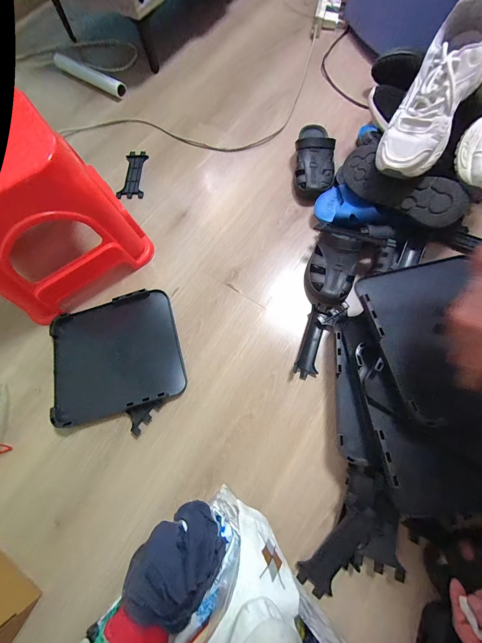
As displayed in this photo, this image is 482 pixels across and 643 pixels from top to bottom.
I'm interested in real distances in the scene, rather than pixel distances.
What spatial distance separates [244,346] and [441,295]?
371 millimetres

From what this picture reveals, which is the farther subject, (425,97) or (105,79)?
(105,79)

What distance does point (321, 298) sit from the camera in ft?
1.840

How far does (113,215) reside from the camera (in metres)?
0.532

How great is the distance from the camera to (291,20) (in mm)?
867

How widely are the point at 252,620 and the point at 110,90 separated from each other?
120.9 cm

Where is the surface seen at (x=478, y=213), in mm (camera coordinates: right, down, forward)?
(558, -253, 618)

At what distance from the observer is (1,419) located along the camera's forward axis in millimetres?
526

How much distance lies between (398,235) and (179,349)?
57.1 cm

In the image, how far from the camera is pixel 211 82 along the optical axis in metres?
0.793

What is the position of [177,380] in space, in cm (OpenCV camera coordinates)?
(-12.8, 11.9, 53.3)

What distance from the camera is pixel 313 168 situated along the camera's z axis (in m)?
0.637

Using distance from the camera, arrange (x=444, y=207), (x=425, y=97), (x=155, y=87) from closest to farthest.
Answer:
(x=425, y=97) < (x=444, y=207) < (x=155, y=87)

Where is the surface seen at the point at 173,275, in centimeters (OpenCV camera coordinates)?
(-15.9, -10.8, 62.0)

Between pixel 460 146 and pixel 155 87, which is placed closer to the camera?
pixel 460 146

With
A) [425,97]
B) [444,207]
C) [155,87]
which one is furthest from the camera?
[155,87]

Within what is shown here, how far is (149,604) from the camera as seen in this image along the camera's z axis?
305mm

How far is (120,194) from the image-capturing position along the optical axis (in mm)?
693

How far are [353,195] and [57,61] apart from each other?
39.85 inches

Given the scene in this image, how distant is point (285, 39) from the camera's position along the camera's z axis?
0.856 metres

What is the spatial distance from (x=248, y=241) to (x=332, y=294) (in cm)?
23.9

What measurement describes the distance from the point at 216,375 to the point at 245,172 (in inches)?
21.06

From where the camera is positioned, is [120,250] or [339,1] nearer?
[120,250]
